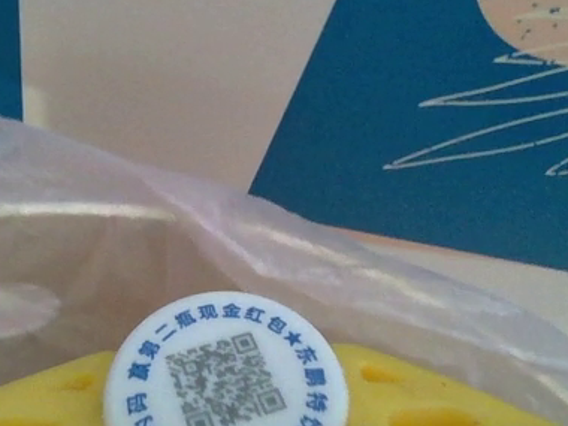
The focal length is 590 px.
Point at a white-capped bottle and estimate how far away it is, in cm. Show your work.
Location: (227, 404)
Edges: (103, 406), (347, 406)
Apparent span = 347 - 103 = 244 px
Actual span ≈ 2.7 cm
Depth = focal length · actual span / apparent span = 590 · 2.7 / 244 = 6.5 cm
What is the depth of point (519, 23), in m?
0.230
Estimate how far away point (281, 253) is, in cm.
12.1
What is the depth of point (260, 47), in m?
0.249
